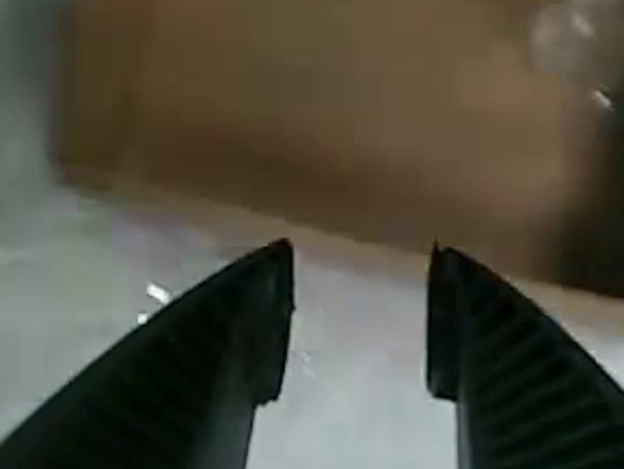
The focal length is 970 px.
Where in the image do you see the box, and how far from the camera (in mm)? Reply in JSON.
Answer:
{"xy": [184, 91], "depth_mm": 269}

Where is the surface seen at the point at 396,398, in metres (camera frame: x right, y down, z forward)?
(0.023, 0.044, 0.265)

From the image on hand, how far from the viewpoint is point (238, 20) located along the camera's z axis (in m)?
0.27

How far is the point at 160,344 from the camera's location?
0.393 ft

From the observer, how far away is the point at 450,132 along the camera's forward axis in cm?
26.8

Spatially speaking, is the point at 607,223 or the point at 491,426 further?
the point at 607,223

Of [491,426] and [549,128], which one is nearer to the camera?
[491,426]

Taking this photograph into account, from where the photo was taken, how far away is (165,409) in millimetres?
109

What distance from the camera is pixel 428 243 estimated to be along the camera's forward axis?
266 mm

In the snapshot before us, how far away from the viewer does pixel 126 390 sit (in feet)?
0.36

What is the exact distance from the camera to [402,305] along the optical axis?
0.27 m

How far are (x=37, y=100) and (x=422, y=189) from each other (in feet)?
0.36

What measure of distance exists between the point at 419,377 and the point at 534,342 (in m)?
0.15

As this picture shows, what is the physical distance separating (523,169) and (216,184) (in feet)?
0.28

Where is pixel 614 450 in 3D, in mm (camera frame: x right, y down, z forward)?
(31, 22, 98)

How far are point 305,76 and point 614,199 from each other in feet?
0.30

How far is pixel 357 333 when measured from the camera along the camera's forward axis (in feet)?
0.88
